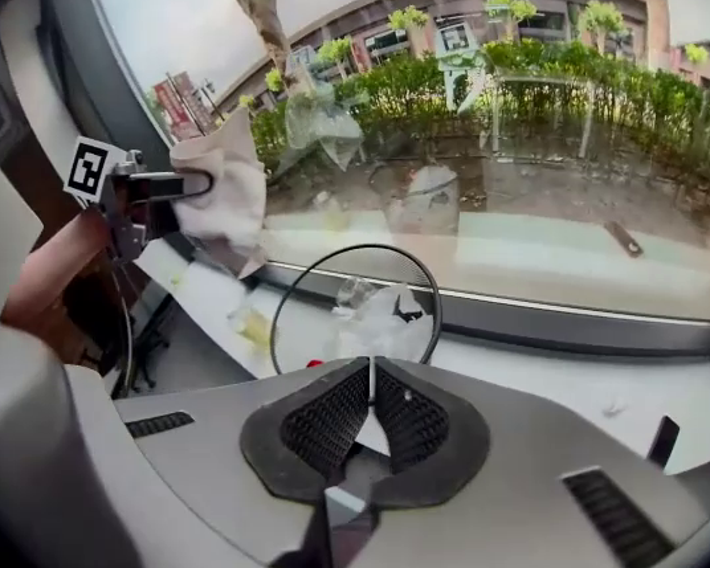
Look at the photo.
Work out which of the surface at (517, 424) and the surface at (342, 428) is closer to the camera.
the surface at (517, 424)
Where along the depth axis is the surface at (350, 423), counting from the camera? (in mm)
94mm
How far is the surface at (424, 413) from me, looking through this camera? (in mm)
67mm
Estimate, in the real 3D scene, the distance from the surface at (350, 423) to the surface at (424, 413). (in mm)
46mm
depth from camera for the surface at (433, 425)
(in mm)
61mm
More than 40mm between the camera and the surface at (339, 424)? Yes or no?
yes
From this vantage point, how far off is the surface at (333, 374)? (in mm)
93mm
